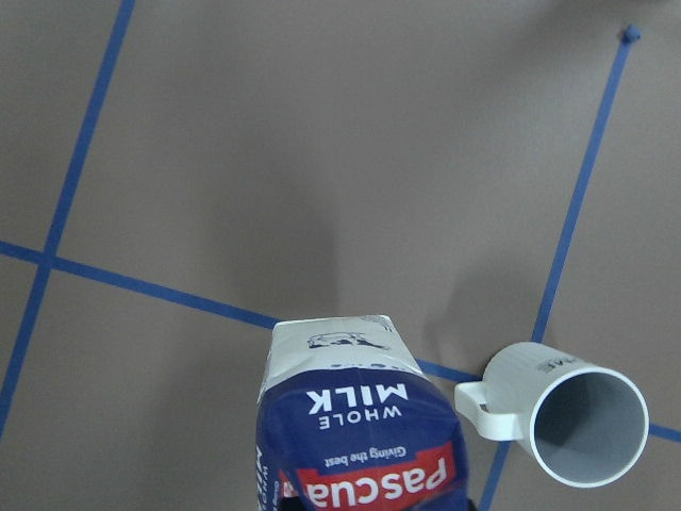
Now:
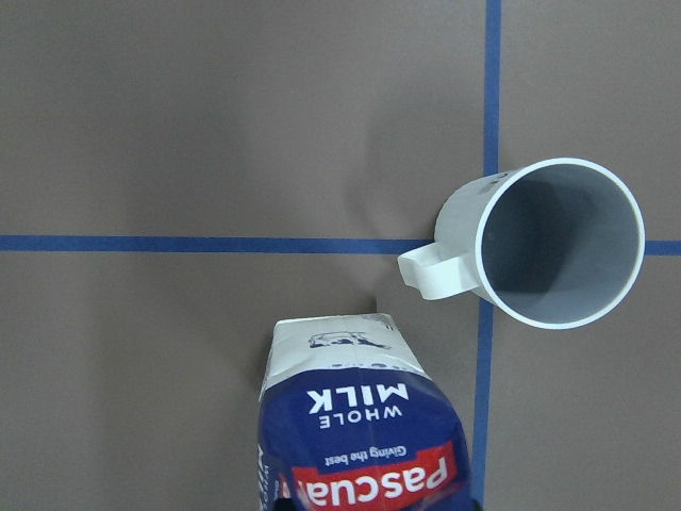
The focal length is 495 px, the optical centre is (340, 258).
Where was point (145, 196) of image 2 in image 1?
[277, 287]
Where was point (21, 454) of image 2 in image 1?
[112, 462]
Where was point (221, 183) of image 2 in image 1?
[337, 293]
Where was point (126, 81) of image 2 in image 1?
[290, 199]
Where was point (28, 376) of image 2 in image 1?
[139, 401]
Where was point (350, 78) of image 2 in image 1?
[454, 242]
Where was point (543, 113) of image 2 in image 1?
[585, 306]
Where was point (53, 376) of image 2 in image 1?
[160, 406]
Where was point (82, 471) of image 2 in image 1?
[156, 489]
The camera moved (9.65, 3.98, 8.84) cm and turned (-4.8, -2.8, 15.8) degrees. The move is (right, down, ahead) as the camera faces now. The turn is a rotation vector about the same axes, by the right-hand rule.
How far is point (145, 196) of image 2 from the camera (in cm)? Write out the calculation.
In image 1: (277, 287)
Lens distortion: small
Corrected for the turn = (277, 287) rotated by (4.8, 2.8, -15.8) degrees = (306, 259)
Shift in x = 306 − 145 = 161 px
Pixels from centre = 306 − 340 = -34 px
Depth = (focal length × move right − pixels from centre × move ahead) ÷ shift = (495 × 9.65 − (-34) × 8.84) ÷ 161 = (4776.75 − (-300.56)) ÷ 161 = 5077.31 ÷ 161 = 31.5 cm
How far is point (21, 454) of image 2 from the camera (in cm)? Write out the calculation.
In image 1: (112, 462)
Lens distortion: small
Corrected for the turn = (112, 462) rotated by (4.8, 2.8, -15.8) degrees = (202, 460)
Shift in x = 202 − 21 = 181 px
Pixels from centre = 202 − 340 = -138 px
Depth = (focal length × move right − pixels from centre × move ahead) ÷ shift = (495 × 9.65 − (-138) × 8.84) ÷ 181 = (4776.75 − (-1219.92)) ÷ 181 = 5996.67 ÷ 181 = 33.1 cm
